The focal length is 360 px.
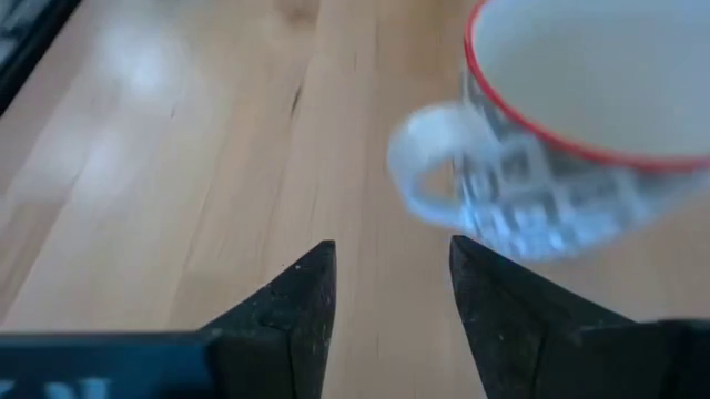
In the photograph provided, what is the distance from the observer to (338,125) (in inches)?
9.14

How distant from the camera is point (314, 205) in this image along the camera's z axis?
20.7cm

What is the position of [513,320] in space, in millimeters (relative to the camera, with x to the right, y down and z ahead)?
(30, 23, 68)

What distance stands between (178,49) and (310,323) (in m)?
0.288

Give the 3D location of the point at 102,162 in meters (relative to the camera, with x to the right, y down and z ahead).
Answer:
(-0.168, -0.025, 0.239)

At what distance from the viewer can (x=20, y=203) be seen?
0.230 m

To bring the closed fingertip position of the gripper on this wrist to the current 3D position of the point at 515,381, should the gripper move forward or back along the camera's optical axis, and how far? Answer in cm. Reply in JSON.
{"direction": "back", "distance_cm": 4.0}

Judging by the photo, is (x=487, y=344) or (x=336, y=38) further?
(x=336, y=38)

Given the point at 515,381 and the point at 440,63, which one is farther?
the point at 440,63

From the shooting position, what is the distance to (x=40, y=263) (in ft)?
0.682

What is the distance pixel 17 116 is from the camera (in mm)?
269

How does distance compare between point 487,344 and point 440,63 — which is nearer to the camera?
point 487,344

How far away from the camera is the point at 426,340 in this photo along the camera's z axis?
0.167 meters

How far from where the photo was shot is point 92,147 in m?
0.246

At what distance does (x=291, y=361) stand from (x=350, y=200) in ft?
0.478

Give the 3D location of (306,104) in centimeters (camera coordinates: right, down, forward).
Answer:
(-3.2, -6.4, 24.3)

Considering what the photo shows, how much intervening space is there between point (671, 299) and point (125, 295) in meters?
0.270

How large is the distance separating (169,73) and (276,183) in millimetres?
140

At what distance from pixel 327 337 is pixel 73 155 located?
0.814 ft

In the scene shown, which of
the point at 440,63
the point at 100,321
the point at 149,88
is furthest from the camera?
the point at 149,88

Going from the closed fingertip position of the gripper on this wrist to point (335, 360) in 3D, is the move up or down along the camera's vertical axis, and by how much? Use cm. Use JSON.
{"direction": "down", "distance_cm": 5.6}

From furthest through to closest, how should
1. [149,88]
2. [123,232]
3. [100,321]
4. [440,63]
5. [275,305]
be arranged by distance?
[149,88] → [440,63] → [123,232] → [100,321] → [275,305]

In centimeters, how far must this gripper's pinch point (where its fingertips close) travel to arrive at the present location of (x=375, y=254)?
8.1

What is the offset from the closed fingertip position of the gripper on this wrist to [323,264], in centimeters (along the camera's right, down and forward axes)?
(-1.8, -0.3, -2.1)

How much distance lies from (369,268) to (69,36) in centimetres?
33.6

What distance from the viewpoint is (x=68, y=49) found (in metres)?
0.303

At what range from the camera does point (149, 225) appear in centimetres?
21.2
